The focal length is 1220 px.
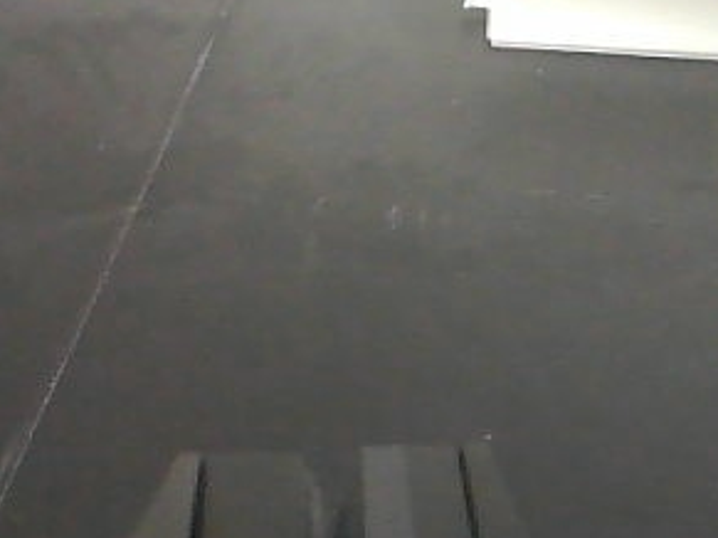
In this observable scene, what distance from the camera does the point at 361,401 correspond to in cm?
36.5

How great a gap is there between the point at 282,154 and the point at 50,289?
12.6 centimetres

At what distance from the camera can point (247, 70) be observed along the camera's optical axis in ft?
1.838

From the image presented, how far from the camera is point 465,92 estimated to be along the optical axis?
54.8cm

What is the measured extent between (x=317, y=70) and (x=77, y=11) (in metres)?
0.138

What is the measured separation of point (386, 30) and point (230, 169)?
16.0 cm

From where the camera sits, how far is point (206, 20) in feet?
1.995

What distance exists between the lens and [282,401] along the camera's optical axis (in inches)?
14.31

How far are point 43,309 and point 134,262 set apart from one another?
3.8 cm

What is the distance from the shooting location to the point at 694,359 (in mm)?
391

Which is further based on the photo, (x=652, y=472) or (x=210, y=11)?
(x=210, y=11)

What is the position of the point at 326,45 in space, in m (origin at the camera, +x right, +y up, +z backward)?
(-0.015, 0.108, -0.586)

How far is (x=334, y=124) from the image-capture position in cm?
51.7

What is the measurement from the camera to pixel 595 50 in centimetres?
59.0

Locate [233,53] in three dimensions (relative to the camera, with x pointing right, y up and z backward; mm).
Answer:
(-60, 103, -576)

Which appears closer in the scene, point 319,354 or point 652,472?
point 652,472

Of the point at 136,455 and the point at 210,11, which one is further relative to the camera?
the point at 210,11

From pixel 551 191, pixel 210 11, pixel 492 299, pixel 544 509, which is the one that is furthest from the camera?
pixel 210 11

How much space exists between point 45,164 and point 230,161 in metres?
0.073

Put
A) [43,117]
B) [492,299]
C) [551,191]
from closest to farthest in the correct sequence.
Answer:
[492,299], [551,191], [43,117]

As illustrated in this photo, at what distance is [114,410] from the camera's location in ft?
1.171

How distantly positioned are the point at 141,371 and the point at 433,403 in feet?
0.293

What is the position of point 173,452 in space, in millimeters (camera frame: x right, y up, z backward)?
(-52, -52, -343)
